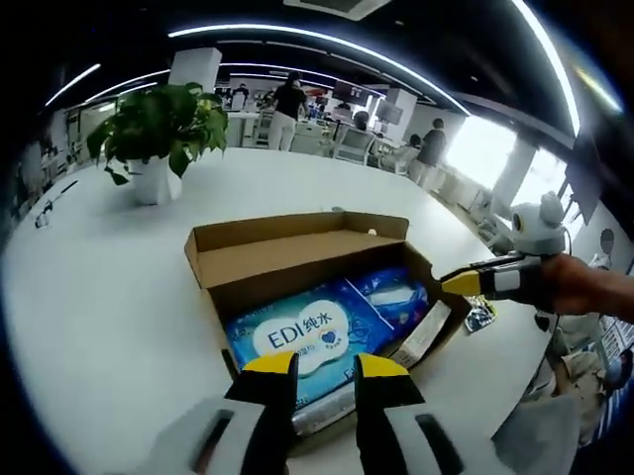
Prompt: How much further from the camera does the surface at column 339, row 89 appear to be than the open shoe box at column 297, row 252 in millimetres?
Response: by 2105 mm

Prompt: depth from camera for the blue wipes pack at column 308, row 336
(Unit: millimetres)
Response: About 208 mm from the camera.

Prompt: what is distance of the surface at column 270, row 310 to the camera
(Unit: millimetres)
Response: Roughly 221 mm.

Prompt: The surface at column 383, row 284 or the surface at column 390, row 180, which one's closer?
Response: Pretty sure it's the surface at column 383, row 284.

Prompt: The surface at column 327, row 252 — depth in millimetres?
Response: Somewhere near 258 mm.

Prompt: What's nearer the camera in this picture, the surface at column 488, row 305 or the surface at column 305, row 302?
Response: The surface at column 305, row 302 is closer.

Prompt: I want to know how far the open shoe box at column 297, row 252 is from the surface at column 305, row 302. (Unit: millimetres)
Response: About 63 mm.

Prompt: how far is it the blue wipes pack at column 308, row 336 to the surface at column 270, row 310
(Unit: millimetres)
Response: The distance is about 51 mm.

